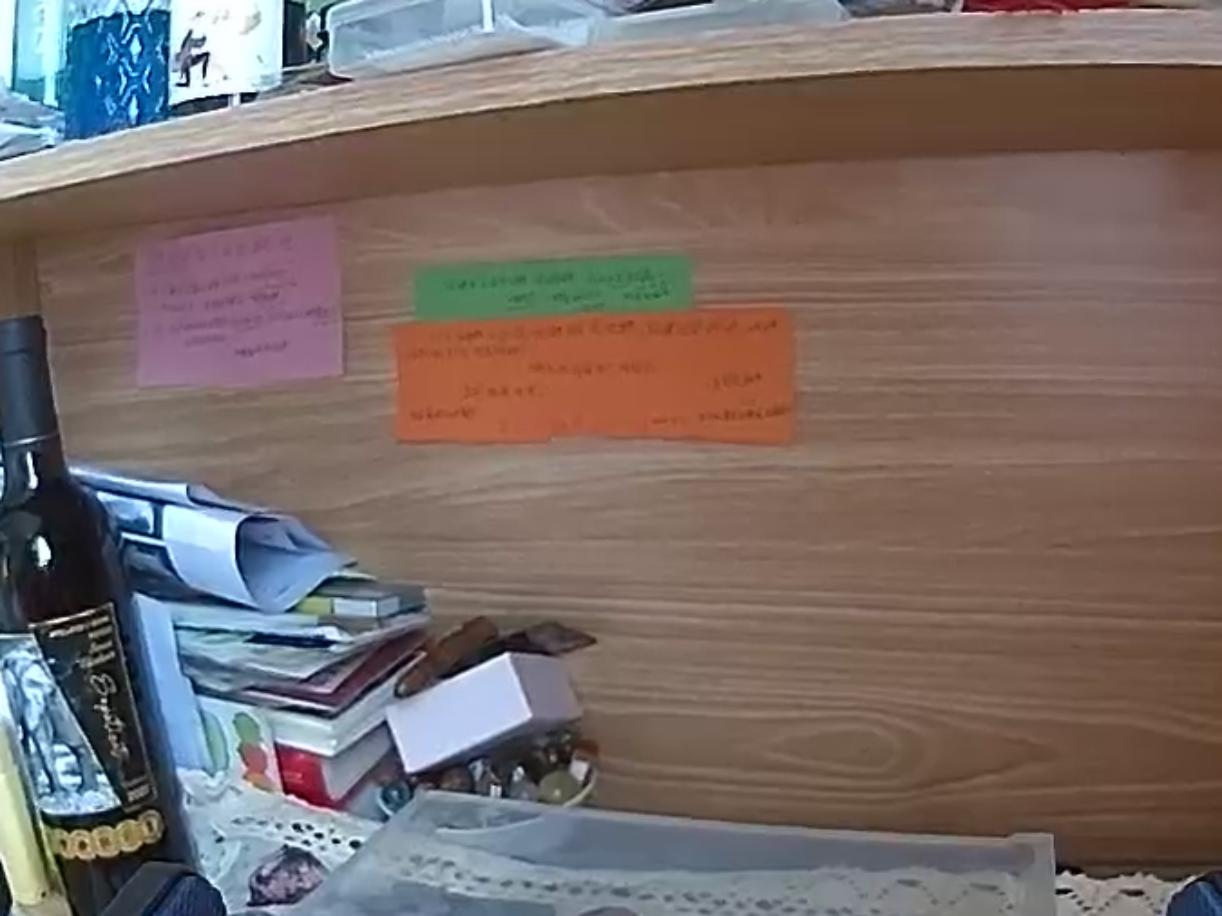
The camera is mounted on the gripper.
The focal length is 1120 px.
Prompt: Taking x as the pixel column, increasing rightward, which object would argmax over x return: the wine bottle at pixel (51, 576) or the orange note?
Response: the orange note

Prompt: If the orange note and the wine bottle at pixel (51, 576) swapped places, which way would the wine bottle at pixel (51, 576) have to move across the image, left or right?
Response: right

